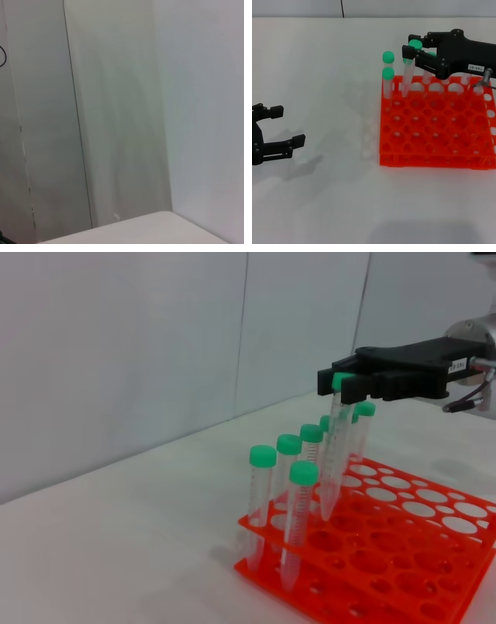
extra camera distance point (188, 479) compared to point (356, 381) = 19.2cm
extra camera distance point (92, 516) compared to point (187, 611) = 10.4cm
extra camera distance point (71, 417) compared to the test tube located at (335, 450) = 9.4cm
extra camera distance point (472, 480) compared to point (452, 570) = 25.7cm
distance point (356, 381) to the test tube located at (335, 450) = 7.2cm
point (92, 516) → point (472, 480) length = 47.3cm
